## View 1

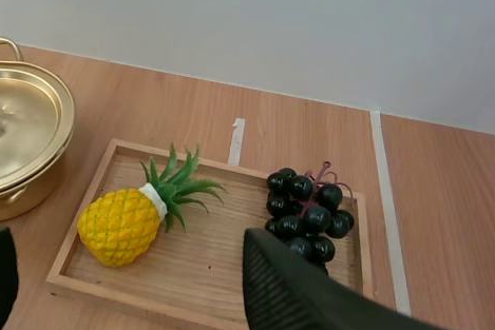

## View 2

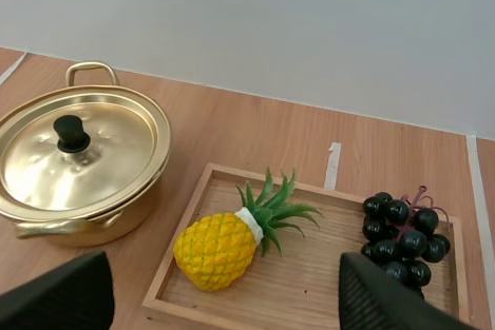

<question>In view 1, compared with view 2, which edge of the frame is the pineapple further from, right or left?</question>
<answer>Right.</answer>
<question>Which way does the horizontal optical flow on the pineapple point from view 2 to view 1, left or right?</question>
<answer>Left.</answer>
